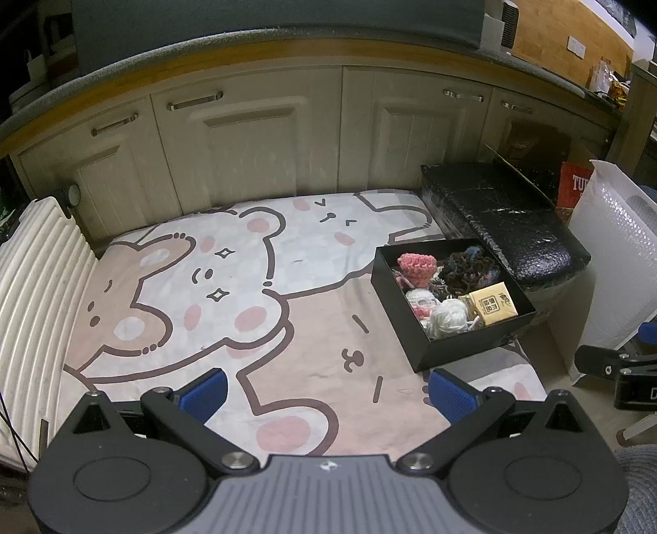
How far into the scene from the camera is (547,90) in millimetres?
473

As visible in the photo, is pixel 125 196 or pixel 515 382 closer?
pixel 515 382

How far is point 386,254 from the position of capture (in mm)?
455

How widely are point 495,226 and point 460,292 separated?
0.175m

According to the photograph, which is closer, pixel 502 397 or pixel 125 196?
pixel 502 397

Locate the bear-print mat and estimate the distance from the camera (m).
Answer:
(246, 287), 0.480 m

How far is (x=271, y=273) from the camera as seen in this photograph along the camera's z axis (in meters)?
0.499

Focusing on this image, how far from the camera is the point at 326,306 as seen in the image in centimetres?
45.5

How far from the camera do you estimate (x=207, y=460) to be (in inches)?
2.38

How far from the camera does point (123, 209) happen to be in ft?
1.794

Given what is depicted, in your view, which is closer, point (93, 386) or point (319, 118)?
point (93, 386)

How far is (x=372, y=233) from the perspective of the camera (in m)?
0.576

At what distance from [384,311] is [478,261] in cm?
15.8

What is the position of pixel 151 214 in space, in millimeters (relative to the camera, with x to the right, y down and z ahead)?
(-392, -190, 584)

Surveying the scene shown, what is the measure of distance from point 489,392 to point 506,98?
0.750 metres

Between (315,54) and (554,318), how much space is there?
2.546ft

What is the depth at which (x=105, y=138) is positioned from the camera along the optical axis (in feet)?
1.354

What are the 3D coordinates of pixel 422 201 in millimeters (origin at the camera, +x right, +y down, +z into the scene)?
(219, -229, 662)
